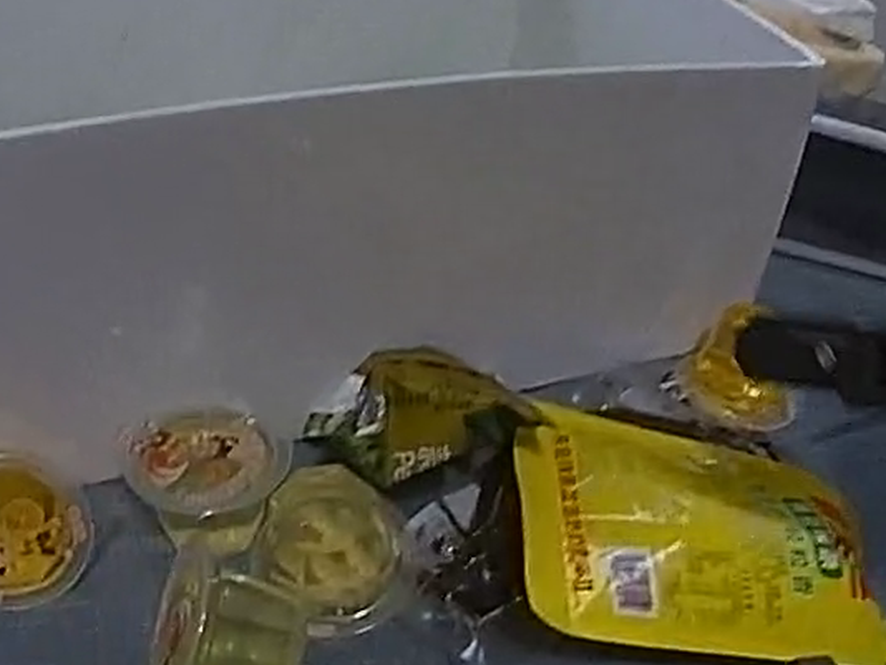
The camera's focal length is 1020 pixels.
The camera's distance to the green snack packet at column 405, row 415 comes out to 27.3 centimetres.
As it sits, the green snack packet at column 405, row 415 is 4.7 centimetres tall.
